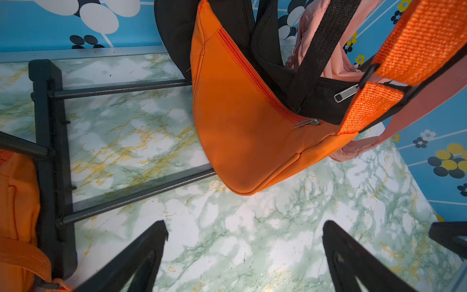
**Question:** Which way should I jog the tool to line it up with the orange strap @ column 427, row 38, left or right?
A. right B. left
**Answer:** A

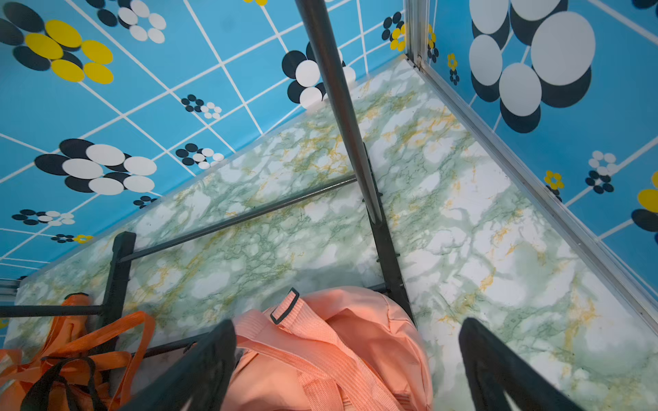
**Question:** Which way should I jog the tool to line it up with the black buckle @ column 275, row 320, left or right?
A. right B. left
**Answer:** B

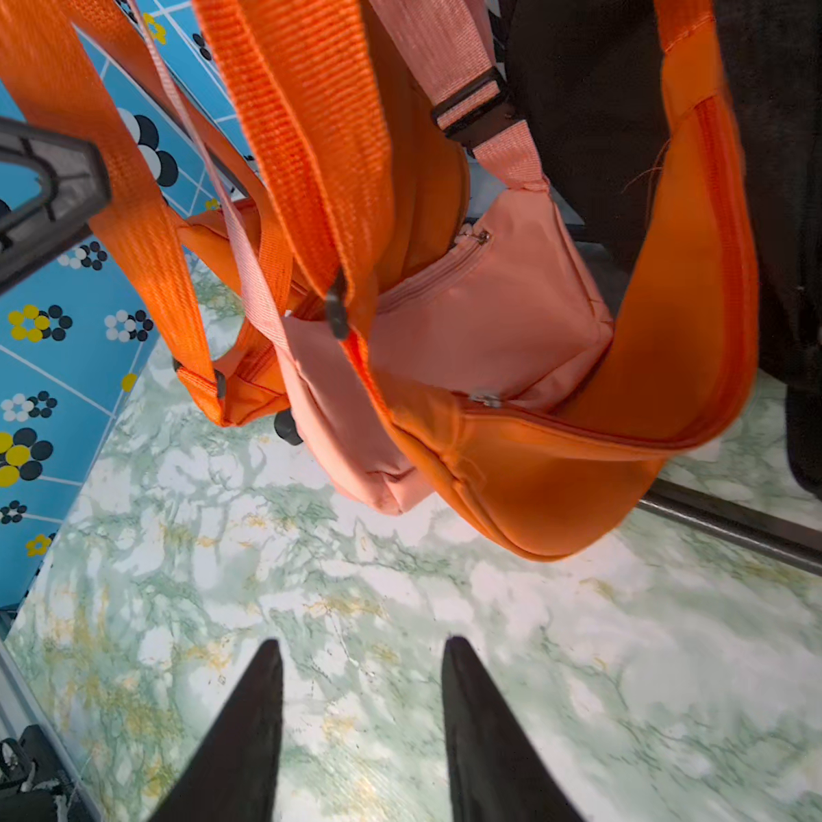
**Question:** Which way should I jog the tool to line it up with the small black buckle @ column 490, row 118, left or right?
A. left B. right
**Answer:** B

